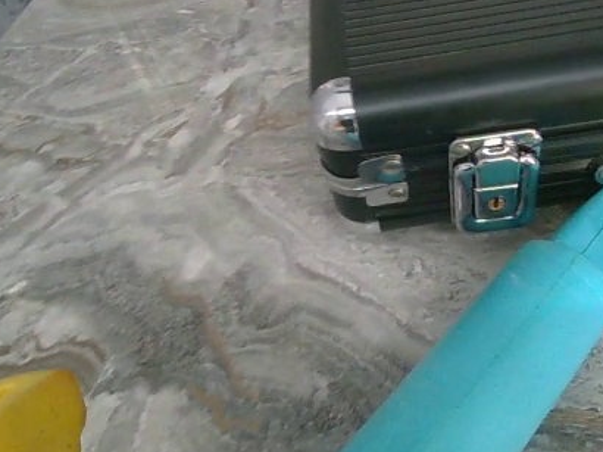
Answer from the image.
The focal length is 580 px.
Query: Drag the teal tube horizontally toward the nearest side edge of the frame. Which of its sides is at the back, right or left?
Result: left
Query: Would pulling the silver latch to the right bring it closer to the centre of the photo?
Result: no
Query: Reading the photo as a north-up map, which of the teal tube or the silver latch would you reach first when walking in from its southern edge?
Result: the teal tube
